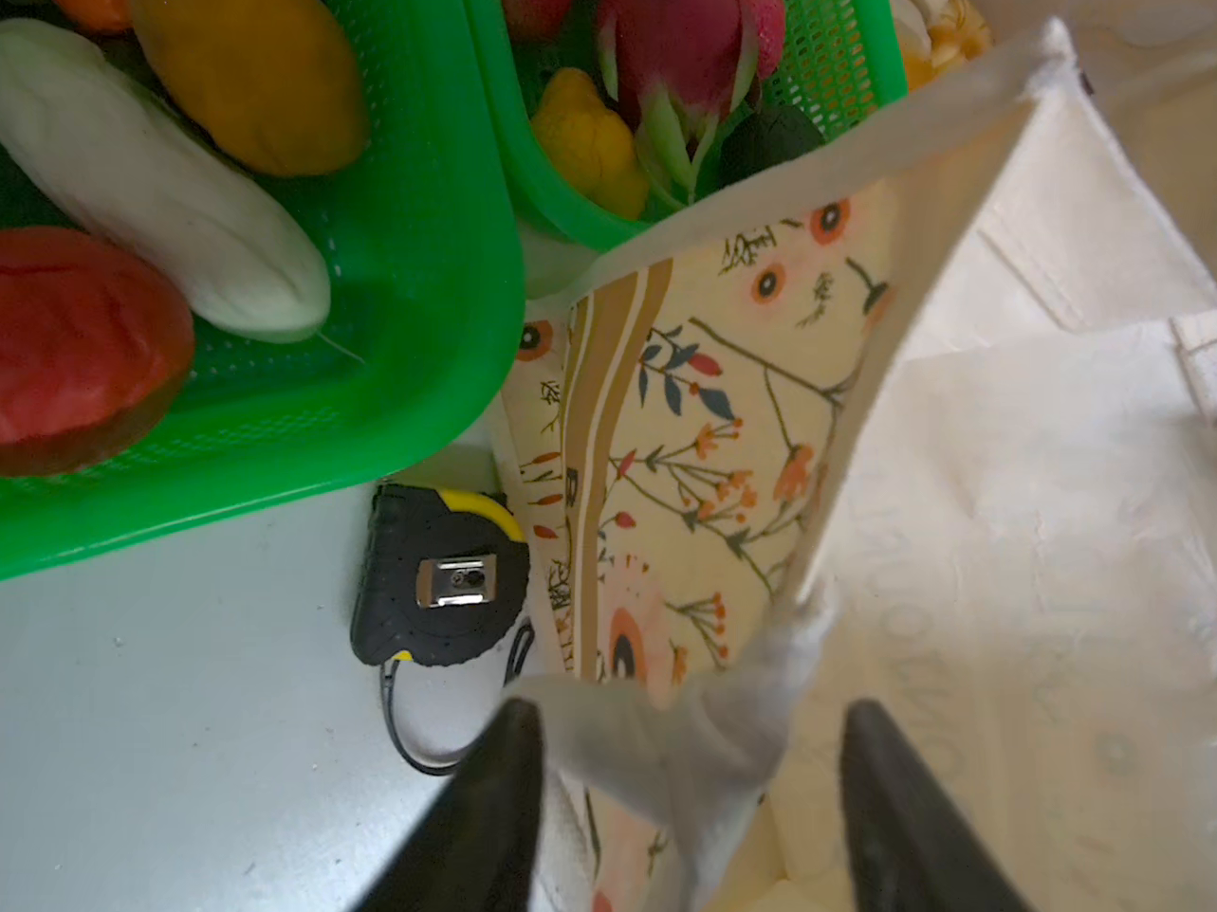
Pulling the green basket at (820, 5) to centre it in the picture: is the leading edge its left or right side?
left
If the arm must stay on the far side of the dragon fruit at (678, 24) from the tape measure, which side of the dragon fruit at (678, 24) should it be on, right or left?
right
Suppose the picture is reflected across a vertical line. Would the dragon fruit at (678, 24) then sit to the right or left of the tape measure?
left
